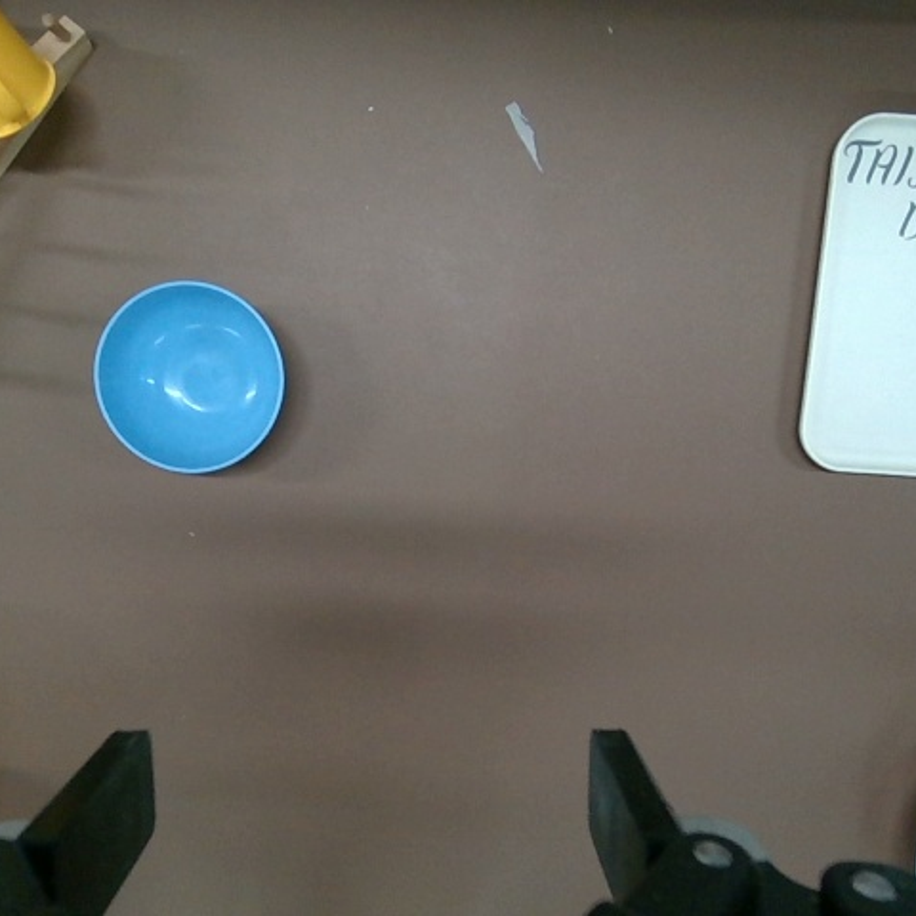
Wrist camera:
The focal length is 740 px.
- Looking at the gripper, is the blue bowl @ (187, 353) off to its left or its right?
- It's left for the blue bowl.
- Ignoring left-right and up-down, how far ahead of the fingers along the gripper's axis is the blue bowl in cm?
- Still 39.9 cm.
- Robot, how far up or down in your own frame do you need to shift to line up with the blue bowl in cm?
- Nudge it 11.2 cm up.
